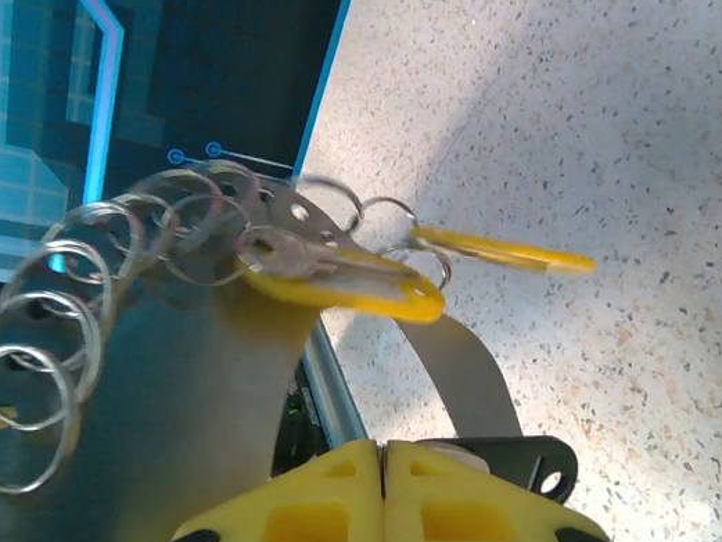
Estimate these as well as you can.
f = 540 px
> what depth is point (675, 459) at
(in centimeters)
15.7
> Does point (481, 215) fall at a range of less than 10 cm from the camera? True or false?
false
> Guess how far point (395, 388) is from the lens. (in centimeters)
32.2
